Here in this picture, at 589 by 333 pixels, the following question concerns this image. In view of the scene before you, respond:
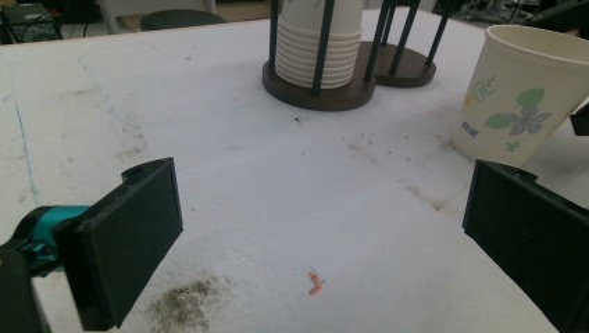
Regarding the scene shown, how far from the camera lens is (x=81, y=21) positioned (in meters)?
1.954

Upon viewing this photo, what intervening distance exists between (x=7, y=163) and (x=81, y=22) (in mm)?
2366

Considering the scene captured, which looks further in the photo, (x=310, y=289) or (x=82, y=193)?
(x=82, y=193)

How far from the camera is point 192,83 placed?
269 mm

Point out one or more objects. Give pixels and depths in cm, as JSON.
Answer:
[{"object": "rack", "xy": [327, 95], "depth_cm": 25.4}, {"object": "tiny orange scrap", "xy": [316, 282], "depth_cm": 13.4}]

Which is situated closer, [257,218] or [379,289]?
[379,289]

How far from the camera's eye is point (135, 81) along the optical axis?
26.4 cm

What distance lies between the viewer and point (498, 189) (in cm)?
8.3

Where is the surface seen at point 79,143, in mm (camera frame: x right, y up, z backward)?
(-137, 15, -190)

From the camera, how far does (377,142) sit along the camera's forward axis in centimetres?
22.5

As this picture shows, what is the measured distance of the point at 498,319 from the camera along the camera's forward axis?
0.129 metres

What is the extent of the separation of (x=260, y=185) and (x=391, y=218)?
0.076 meters

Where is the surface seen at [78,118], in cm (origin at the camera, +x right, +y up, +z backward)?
(-15.3, 3.4, -21.1)

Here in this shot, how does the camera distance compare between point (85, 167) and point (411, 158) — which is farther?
point (411, 158)

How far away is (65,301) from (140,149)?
10.8 cm

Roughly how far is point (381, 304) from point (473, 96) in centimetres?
15.7

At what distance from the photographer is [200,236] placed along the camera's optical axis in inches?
5.74

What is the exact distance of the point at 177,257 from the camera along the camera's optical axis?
0.445 ft
